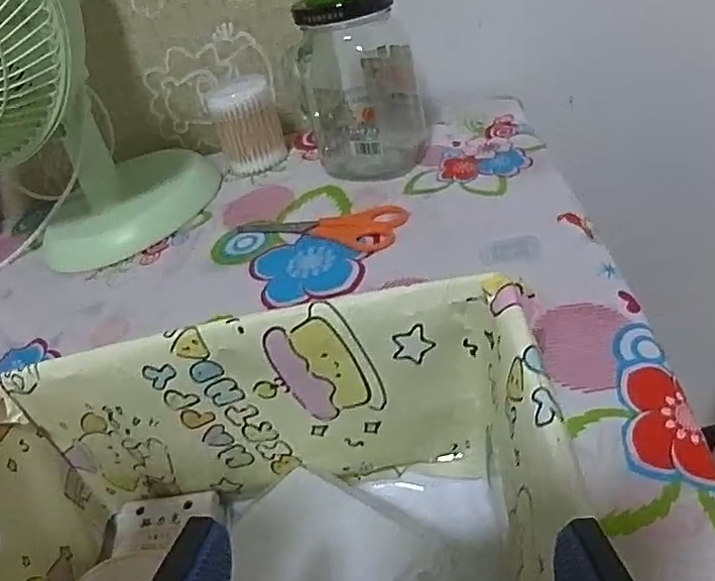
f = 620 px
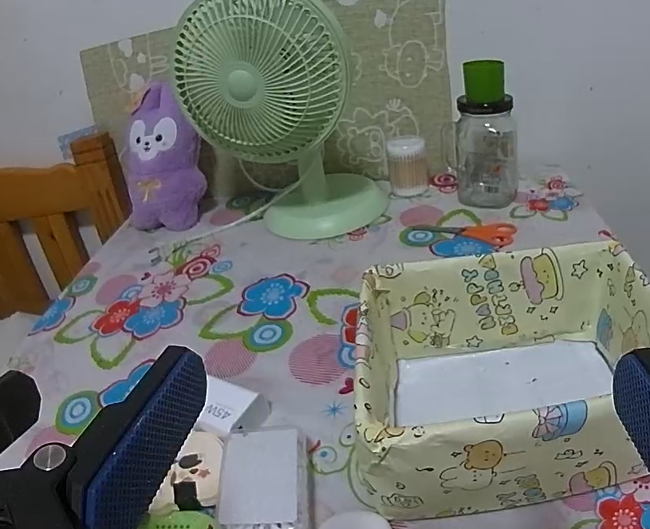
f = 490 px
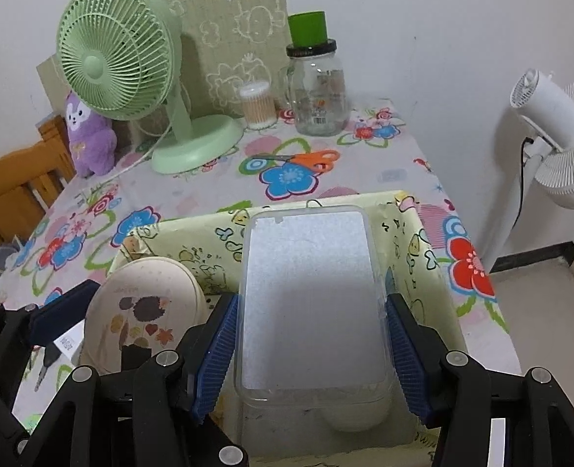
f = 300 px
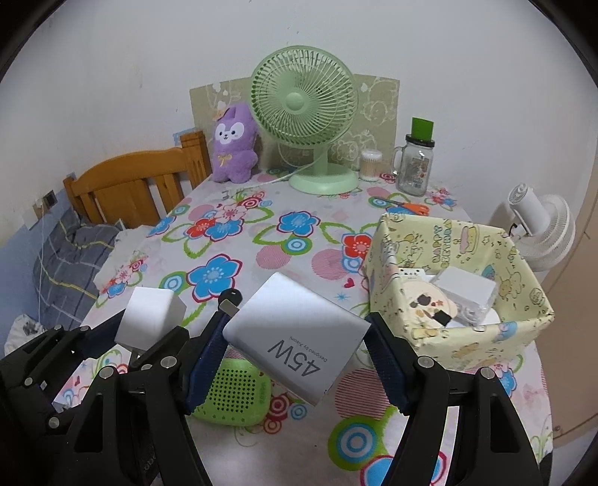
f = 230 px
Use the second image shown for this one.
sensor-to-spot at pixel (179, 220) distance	27.8 inches
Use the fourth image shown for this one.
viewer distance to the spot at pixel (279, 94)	13.3 inches
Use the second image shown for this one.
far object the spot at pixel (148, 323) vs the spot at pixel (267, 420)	The spot at pixel (148, 323)
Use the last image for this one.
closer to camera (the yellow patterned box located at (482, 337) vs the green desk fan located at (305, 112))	The yellow patterned box
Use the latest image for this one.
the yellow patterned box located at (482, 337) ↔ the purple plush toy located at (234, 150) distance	23.7 inches
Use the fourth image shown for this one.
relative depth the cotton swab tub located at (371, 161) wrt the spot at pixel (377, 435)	14.3 inches
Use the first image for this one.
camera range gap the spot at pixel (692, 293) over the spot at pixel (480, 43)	6.9 inches
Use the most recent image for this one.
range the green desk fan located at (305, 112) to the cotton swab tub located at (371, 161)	9.4 inches
